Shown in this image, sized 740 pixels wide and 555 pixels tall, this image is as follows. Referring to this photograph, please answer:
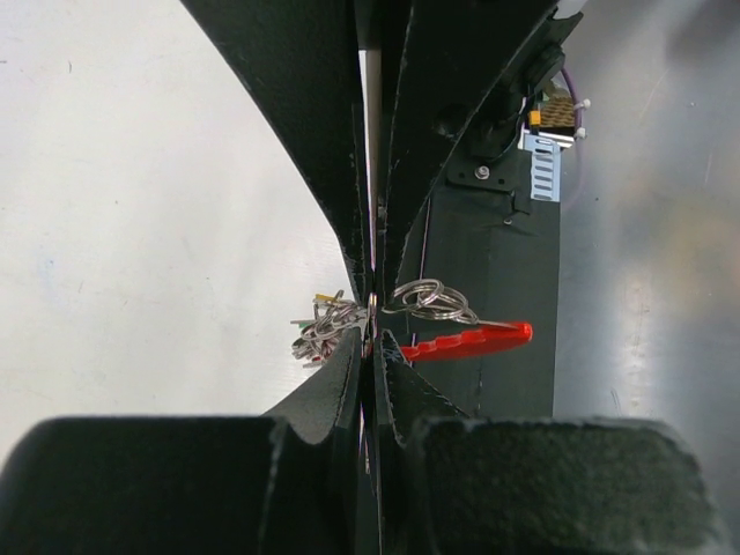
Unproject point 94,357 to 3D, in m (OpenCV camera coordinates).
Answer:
(-0.240, 0.063, 0.387)

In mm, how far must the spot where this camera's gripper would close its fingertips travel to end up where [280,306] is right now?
272

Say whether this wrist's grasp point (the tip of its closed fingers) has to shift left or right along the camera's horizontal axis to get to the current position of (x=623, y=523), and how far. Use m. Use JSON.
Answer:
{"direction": "right", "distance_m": 0.018}

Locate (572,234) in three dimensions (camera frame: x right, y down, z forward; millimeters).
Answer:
(196, -49, 443)

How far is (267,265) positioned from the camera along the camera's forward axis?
1.371 feet

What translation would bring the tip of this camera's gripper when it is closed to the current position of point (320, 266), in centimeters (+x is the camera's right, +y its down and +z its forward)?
(-4.6, -3.4, 27.2)

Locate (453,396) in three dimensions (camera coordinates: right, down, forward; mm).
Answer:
(70, 97, 394)

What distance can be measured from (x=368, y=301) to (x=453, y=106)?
8.0cm

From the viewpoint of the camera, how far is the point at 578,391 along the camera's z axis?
40.4 cm

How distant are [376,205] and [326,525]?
3.17 inches

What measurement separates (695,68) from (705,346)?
0.314 meters

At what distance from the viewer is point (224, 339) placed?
39.9 cm

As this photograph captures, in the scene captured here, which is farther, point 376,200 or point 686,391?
point 686,391

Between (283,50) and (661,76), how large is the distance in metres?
0.572

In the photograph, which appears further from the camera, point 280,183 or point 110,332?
point 280,183

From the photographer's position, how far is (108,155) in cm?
43.3

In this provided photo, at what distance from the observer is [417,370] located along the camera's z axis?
398 mm

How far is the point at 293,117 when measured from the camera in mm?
92

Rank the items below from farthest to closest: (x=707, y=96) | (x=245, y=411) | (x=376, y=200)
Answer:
(x=707, y=96) → (x=245, y=411) → (x=376, y=200)

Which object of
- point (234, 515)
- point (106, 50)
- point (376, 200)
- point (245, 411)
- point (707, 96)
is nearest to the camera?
point (234, 515)

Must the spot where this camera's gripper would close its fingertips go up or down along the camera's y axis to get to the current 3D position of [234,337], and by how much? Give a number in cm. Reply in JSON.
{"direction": "down", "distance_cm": 2.9}

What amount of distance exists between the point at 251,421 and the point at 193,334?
394mm

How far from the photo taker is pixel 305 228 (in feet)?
1.408

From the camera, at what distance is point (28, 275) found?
40.1cm

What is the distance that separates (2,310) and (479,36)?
47.0cm

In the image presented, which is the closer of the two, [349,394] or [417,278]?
[349,394]

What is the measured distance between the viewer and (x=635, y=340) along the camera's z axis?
1.377 feet
